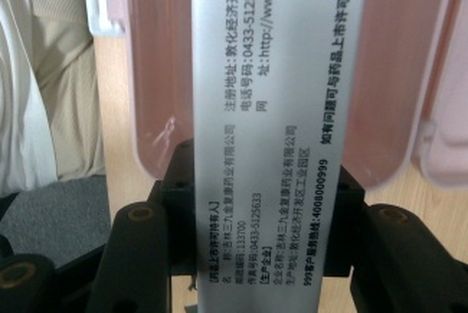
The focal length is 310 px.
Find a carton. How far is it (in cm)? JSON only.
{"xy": [275, 121], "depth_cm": 6.3}
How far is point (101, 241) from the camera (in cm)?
110.1
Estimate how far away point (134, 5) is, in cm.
15.8
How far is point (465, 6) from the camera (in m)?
0.255
